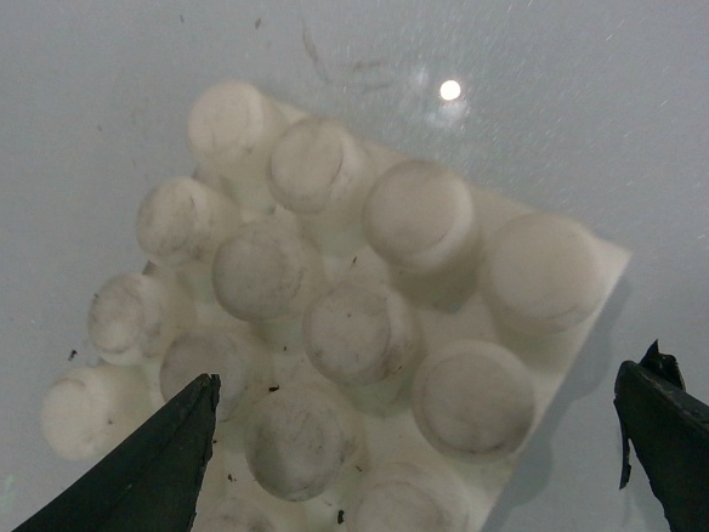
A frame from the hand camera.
1. Range to pixel (376, 293)? Round it.
In camera coordinates, pixel (376, 293) has a depth of 11 cm.
2. How far into the scene is pixel (148, 143), counting from the camera? Round it.
Pixel (148, 143) appears at a camera distance of 18 cm.
3. What's the depth to pixel (159, 494)? Round it.
Looking through the camera, pixel (159, 494) is about 8 cm away.
